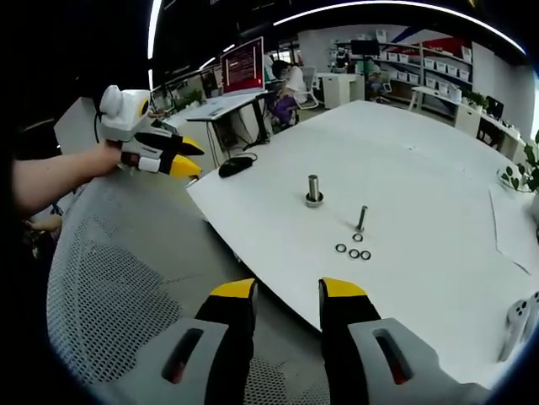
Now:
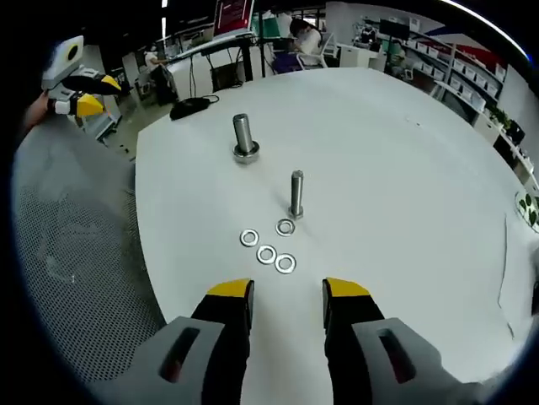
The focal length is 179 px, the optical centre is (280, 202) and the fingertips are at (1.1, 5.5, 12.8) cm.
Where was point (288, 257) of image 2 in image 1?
[366, 252]
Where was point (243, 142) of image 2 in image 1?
[314, 193]
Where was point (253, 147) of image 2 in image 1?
[319, 195]
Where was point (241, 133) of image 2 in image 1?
[313, 188]
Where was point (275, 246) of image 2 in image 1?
[357, 248]
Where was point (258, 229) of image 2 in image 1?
[344, 242]
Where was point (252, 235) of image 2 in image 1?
[342, 245]
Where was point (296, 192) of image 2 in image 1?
[363, 217]
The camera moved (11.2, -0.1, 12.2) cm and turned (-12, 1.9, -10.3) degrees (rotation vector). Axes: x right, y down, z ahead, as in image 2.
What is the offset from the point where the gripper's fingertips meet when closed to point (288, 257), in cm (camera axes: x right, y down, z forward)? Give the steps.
In image 1: (366, 252)
Lens distortion: too large to triangulate
Depth by eye ≈ 15.7 cm
Right of the camera ≈ 0.8 cm
Down from the camera ≈ 5.0 cm
From the fingertips = (right, down, depth) − fingertips = (0.8, 5.0, 15.7) − (1.1, 5.5, 12.8) = (-0.3, -0.5, 2.9) cm
Between the fingers? no
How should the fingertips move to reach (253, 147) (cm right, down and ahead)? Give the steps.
In image 1: (319, 195)
Lens distortion: small
Corrected for the turn = (319, 195) rotated by (12, -1.9, 10.3) degrees = (318, 164)
Parallax in x = 318 − 253 = 65 px
Pixels from centre = 318 − 280 = 38 px
Depth = (focal length × move right − pixels from centre × move ahead) / parallax = (179 × 11.2 − 38 × 12.2) / 65 = (2004.8 − 463.6) / 65 = 1541.2 / 65 = 23.7 cm
Right of the camera ≈ -3.6 cm
Down from the camera ≈ -7.6 cm
From the fingertips = (right, down, depth) − fingertips = (-3.6, -7.6, 23.7) − (1.1, 5.5, 12.8) = (-4.7, -13.1, 10.9) cm
Between the fingers? no
